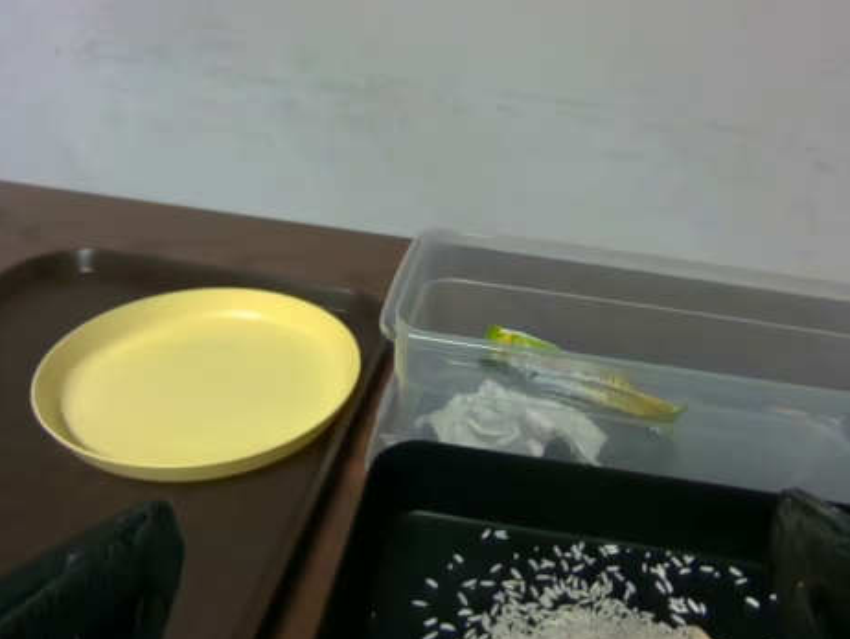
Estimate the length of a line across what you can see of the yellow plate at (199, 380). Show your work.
Physical size ≈ 18.0 cm
Edge pixels: (34, 384), (354, 384)
Size in pixels = 354 - 34 = 320 px
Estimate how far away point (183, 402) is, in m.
0.359
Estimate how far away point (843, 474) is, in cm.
33.2
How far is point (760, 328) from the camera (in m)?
0.387
